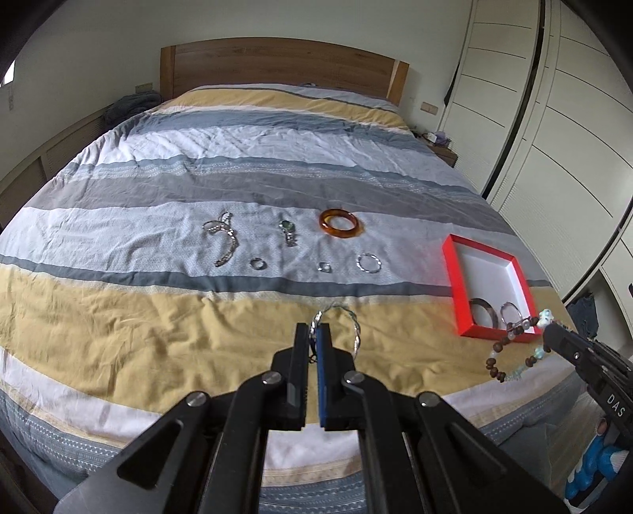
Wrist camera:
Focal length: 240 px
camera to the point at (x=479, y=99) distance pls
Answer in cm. 117.5 centimetres.
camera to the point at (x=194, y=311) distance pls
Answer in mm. 276 millimetres.
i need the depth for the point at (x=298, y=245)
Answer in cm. 39.3 centimetres.
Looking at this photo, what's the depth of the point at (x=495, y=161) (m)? 1.196 metres.
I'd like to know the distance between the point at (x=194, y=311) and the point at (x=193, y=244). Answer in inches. 4.9 inches.
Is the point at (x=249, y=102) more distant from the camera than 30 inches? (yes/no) Yes.
